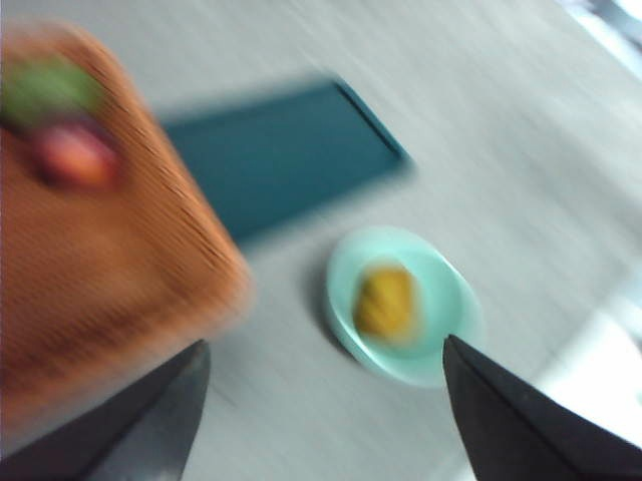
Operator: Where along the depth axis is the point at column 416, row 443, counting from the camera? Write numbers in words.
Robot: Fourteen inches.
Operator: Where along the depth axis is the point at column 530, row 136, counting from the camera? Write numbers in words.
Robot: Twenty-five inches.
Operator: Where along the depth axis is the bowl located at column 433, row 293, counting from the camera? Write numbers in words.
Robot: Sixteen inches.
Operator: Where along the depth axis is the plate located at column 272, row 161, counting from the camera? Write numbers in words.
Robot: Eighteen inches.
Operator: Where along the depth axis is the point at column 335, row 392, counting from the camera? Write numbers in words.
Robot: Fourteen inches.
